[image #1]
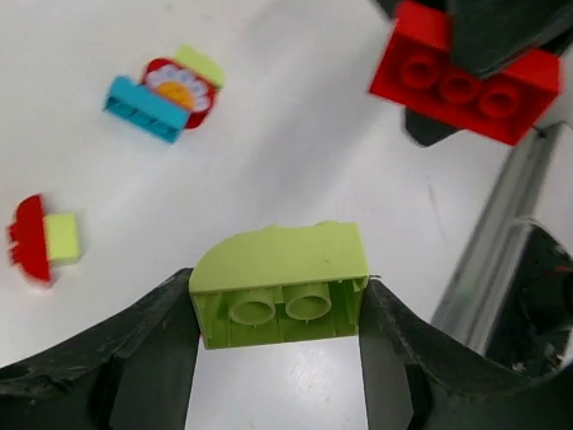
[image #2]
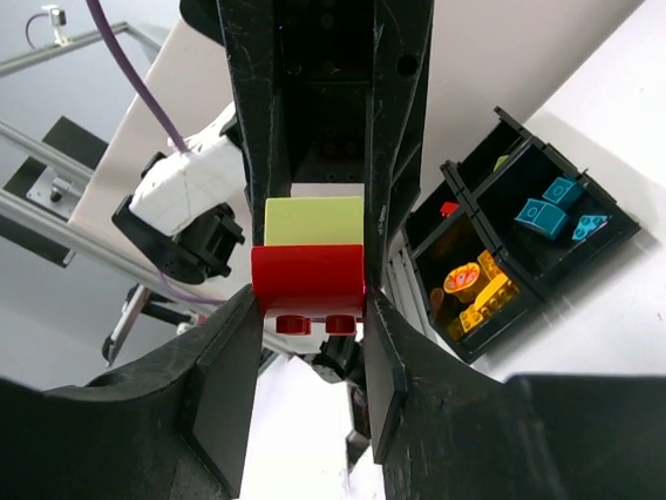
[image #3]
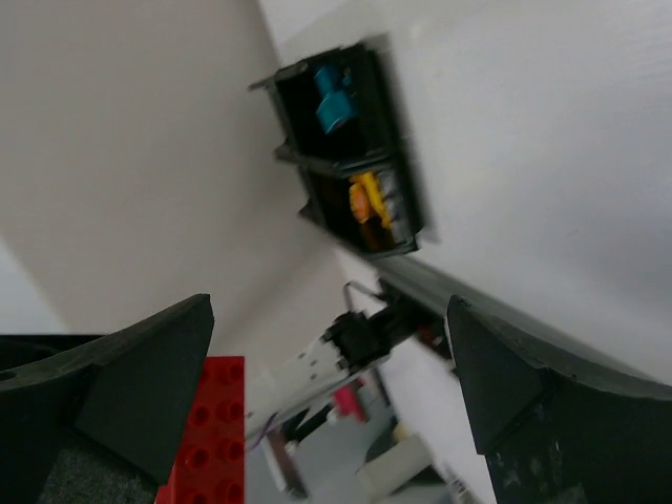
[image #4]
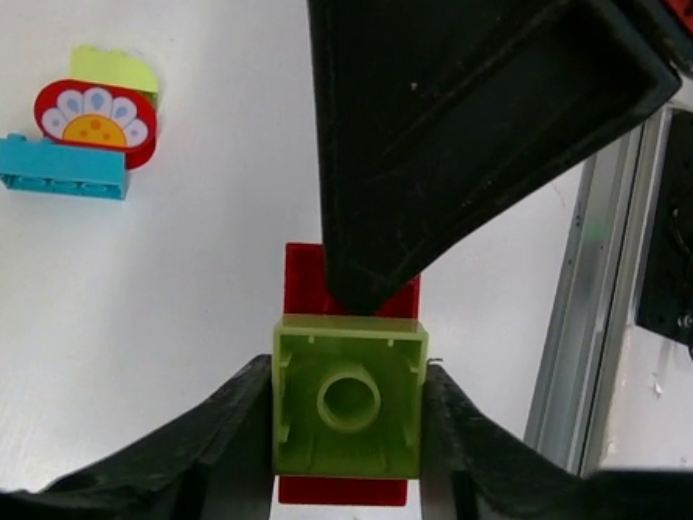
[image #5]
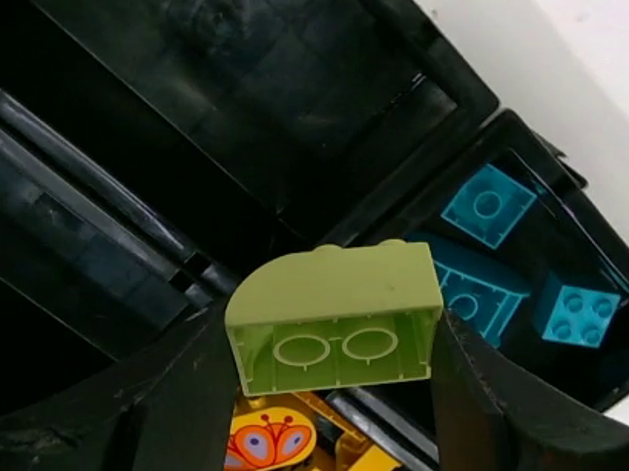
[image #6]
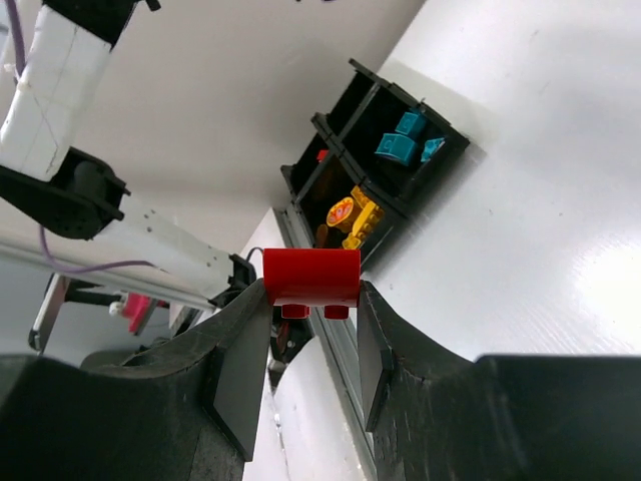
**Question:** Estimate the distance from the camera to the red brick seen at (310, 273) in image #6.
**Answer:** 12.8 cm

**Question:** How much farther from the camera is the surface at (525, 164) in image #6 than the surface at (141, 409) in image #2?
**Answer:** 36.9 cm

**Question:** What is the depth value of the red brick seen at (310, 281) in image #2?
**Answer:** 12.8 cm

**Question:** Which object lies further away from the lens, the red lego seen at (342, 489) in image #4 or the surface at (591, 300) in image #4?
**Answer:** the surface at (591, 300) in image #4

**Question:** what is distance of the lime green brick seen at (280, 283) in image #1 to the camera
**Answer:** 13.2 cm

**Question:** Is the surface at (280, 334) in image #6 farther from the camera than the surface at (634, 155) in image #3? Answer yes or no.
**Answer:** yes

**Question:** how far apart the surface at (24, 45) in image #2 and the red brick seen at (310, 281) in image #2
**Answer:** 229.4 cm

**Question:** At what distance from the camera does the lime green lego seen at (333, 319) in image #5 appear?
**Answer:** 13.4 cm

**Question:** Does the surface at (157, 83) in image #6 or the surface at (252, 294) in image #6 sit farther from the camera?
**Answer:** the surface at (157, 83) in image #6

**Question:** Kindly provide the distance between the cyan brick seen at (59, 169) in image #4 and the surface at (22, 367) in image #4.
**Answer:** 11.1 cm

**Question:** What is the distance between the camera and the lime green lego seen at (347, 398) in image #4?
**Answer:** 13.2 cm

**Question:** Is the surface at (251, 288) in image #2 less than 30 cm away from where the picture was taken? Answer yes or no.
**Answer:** yes

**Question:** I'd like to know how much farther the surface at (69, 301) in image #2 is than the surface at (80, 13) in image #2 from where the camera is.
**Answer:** 88.9 cm

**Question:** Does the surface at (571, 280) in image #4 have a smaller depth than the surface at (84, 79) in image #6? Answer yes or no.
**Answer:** no

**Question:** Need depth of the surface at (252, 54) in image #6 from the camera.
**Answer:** 72.7 cm

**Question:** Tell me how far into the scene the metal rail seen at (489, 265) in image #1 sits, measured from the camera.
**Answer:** 58.1 cm

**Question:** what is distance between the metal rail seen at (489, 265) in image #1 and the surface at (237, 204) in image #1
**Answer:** 32.0 cm

